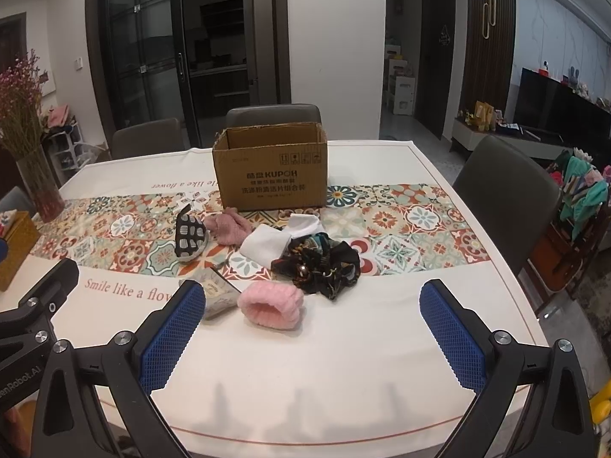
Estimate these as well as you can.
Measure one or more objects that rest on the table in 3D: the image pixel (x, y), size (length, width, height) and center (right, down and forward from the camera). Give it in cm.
1. pink fluffy wristband: [275, 305], [8.6, 4.9, 6.0], [-4.9, 11.1, 36.1] cm

